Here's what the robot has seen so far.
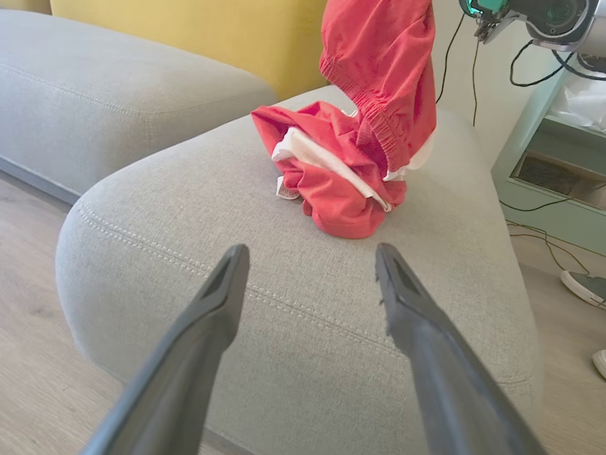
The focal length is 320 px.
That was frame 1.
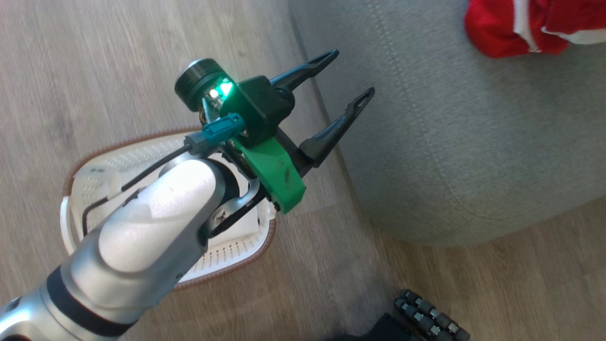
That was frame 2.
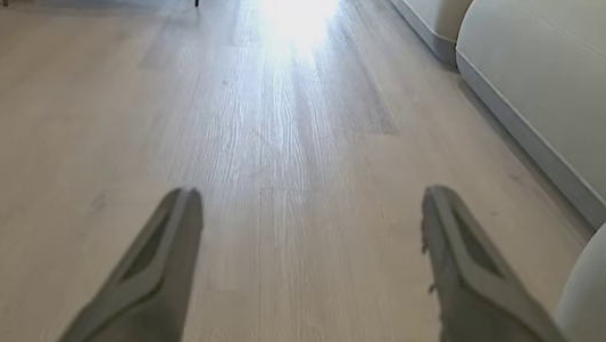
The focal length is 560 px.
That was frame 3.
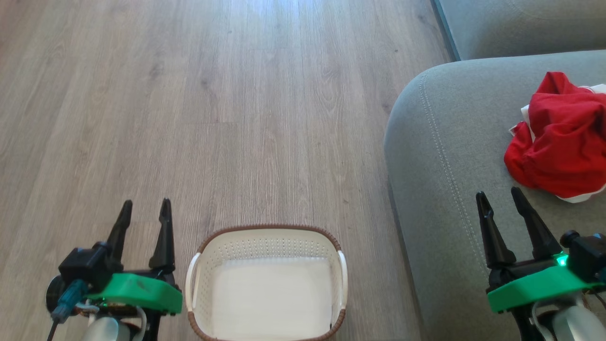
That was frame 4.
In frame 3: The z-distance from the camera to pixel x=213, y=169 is 116.0 centimeters.
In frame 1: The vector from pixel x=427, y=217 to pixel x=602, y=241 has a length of 129.3 centimeters.
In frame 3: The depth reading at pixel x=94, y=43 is 173.2 centimeters.
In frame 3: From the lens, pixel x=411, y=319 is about 84.6 centimeters away.
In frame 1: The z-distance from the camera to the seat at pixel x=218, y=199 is 36.3 centimeters.
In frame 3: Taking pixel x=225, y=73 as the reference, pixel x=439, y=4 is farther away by 26.0 centimeters.
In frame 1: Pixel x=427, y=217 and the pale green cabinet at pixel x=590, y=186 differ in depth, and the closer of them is pixel x=427, y=217.
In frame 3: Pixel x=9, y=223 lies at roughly 93.7 centimeters from the camera.
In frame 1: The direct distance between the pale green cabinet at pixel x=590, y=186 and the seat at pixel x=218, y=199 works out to 144.0 centimeters.
